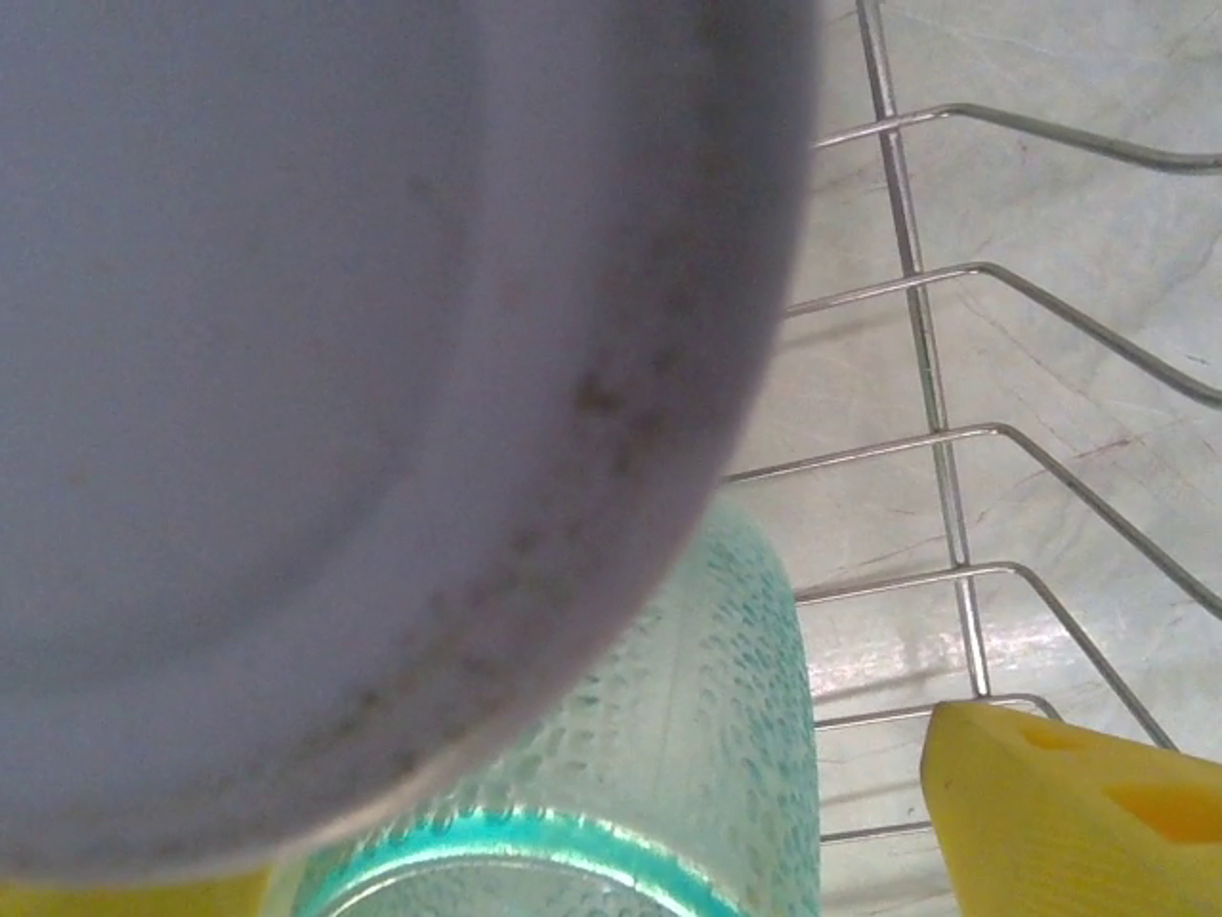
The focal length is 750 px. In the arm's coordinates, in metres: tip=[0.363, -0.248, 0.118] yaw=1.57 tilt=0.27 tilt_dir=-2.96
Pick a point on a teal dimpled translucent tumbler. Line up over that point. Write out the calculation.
Teal dimpled translucent tumbler: at (617, 839)
Where the gripper would land: (606, 744)
Gap right in the image ≈ 0.002 m
Gap up in the image ≈ 0.007 m (measured parallel to the ground, though from here the point appears below the landing spot)
Image right, in the arm's axes = (cos(yaw), sin(yaw)) = (cos(1.57), sin(1.57)) = (0.001, 1.000)
Image up, in the arm's axes = (-sin(yaw), cos(yaw)) = (-1.000, 0.001)
Move = gap right × image right + gap up × image up = 0.002 × (0.001, 1.000) + 0.007 × (-1.000, 0.001) = (-0.007, 0.002) m
New position = tip + move = (0.363, -0.248) + (-0.007, 0.002) = (0.356, -0.246) m
Length of the move = √((-0.007)² + 0.002²) = 0.007 m
Lined up before moving (within 0.02 m)? 0.007 < 0.02, so yes
